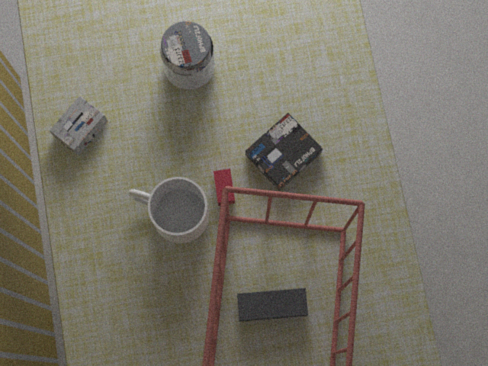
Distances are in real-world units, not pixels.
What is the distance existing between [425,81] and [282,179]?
85.5 centimetres

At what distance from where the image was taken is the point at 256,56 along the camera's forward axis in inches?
55.41

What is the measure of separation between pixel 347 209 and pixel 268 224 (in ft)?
0.401

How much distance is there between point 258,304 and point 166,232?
0.168 metres

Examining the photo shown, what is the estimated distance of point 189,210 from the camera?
1.351 m

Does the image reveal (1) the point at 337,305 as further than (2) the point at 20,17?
No

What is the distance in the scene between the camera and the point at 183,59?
4.280 feet

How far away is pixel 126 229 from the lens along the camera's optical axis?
1.348 metres

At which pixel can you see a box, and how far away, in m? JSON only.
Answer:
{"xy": [284, 151], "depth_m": 1.346}

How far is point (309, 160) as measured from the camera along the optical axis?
1344mm

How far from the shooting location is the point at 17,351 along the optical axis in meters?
1.591

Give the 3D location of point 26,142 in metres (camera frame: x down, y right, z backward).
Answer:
(-0.089, -0.485, -2.010)

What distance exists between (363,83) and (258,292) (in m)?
0.366

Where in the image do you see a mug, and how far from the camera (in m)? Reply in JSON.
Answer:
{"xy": [176, 209], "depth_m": 1.351}

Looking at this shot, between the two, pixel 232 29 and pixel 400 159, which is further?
pixel 400 159

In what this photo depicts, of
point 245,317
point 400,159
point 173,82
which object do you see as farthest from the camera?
point 400,159

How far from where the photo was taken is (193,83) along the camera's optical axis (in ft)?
4.475

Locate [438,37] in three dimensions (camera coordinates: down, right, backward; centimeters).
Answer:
(-33.8, 45.3, -209.9)

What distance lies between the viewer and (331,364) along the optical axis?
1.298 metres
